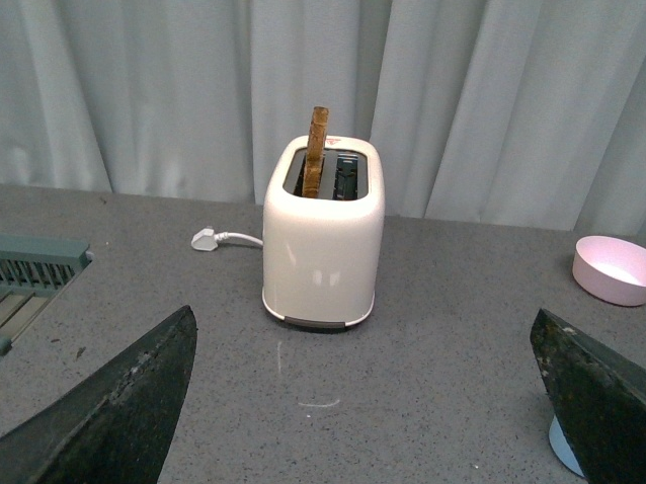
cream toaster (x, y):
[323, 253]
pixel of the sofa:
not in frame
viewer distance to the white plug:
60 centimeters
